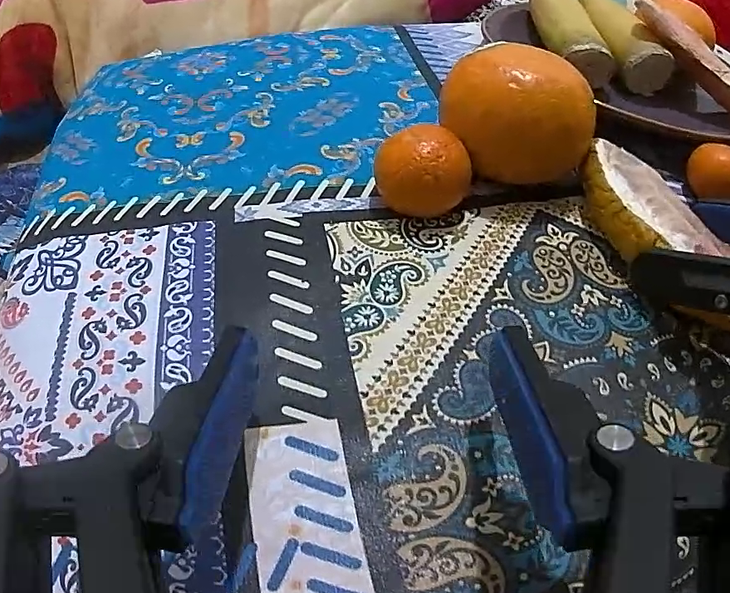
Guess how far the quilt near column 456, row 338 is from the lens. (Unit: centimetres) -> 15.9 centimetres
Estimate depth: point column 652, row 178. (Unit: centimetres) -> 18.0 centimetres
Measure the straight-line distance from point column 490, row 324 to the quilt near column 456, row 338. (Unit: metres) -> 0.013 metres
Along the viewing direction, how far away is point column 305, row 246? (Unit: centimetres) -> 18.2 centimetres
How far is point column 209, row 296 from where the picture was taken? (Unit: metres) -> 0.166 metres
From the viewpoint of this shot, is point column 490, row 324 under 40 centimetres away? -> yes
